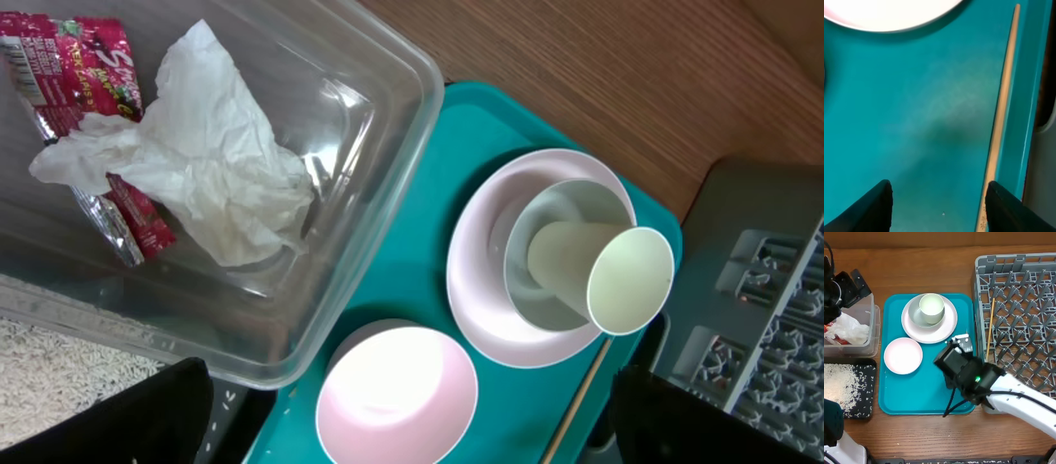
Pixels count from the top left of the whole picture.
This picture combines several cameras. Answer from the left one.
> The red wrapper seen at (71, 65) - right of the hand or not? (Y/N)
N
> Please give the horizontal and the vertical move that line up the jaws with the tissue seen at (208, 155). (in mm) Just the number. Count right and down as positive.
[-119, -6]
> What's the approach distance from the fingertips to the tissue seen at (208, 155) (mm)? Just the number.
166
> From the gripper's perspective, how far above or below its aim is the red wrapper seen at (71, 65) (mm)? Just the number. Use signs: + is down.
-56
